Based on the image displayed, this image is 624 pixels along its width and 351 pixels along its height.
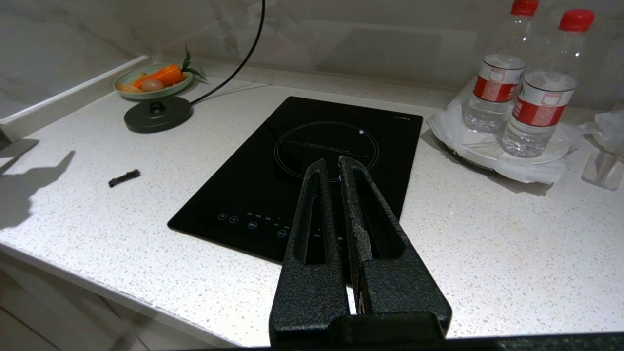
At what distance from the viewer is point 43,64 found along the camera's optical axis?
64.9 centimetres

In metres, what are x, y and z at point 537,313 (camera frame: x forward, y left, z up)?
(0.330, -0.239, -0.145)

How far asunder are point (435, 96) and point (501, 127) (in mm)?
167

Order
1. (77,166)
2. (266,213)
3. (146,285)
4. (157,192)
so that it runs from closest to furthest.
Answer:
(146,285) < (266,213) < (157,192) < (77,166)

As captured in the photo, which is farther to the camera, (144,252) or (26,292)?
(26,292)

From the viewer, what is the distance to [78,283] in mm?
404

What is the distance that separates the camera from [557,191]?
0.469 meters

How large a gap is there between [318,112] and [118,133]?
1.340 ft

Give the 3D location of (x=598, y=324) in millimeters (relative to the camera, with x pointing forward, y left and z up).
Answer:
(320, -293, -151)

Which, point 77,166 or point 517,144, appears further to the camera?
point 77,166

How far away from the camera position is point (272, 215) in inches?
17.51

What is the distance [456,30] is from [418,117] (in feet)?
0.563

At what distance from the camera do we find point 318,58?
72.0cm

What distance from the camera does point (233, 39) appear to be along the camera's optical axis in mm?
768

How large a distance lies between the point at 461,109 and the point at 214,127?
0.483 metres

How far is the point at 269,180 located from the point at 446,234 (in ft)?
0.884

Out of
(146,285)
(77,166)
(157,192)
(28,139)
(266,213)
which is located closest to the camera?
(146,285)

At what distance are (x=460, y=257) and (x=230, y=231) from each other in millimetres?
296

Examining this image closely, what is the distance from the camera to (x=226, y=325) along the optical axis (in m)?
0.333

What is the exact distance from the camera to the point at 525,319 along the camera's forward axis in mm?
326

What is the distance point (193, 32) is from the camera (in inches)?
31.29

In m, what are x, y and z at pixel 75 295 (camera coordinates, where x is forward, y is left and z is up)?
(0.540, 0.408, -0.205)
